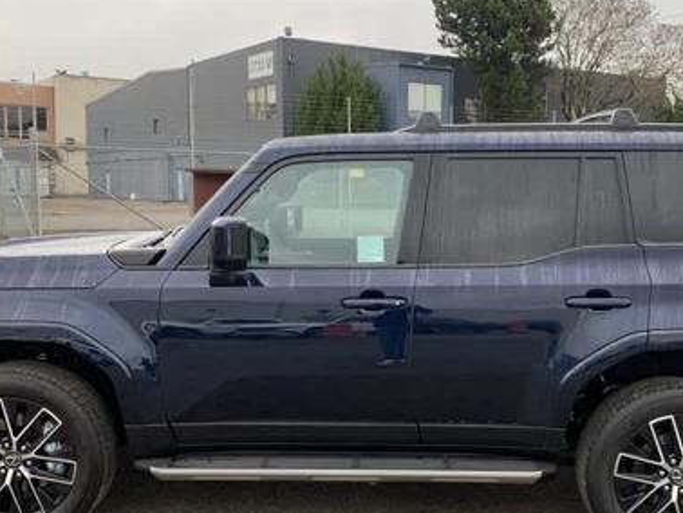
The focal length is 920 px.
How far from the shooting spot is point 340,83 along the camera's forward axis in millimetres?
40795

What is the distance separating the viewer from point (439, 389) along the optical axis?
3901 millimetres

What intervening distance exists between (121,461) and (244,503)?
0.84m

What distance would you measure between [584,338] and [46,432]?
7.73 ft

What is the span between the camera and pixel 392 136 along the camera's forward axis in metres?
4.16

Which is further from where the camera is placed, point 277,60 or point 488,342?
point 277,60

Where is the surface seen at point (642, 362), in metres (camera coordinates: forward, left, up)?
(3.96, -1.32, -0.46)

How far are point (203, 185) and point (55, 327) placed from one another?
782cm

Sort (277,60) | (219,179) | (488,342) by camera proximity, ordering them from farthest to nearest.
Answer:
(277,60), (219,179), (488,342)

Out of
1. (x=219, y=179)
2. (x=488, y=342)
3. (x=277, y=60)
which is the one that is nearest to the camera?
(x=488, y=342)

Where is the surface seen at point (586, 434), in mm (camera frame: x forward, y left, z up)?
(3934, -1067, -775)

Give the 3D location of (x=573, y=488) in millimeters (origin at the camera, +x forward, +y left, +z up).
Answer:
(4846, -1249, -1248)

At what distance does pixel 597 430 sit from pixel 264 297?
1540mm

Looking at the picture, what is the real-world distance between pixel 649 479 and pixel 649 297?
784 mm

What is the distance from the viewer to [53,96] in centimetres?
7601

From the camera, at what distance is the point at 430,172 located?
408cm

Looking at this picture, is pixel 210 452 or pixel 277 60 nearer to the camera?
pixel 210 452

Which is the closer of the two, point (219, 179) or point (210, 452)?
point (210, 452)

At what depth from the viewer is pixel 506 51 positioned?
42.2 metres

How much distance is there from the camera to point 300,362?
3943 millimetres

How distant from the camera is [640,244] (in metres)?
3.91

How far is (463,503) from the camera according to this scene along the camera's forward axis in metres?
4.58

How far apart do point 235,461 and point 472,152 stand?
5.61ft
